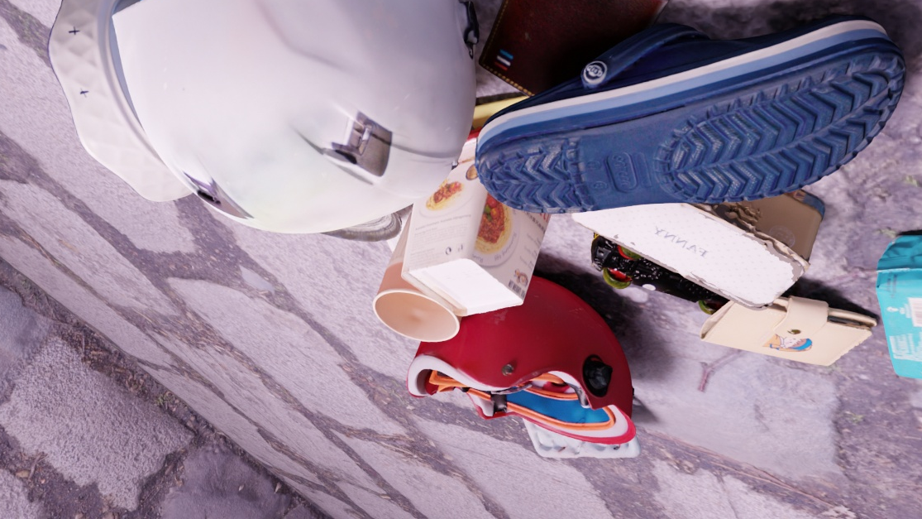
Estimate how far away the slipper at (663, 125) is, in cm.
47.3
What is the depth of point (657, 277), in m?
0.617
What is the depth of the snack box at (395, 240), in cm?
82.8
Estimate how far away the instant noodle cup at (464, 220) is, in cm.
63.2
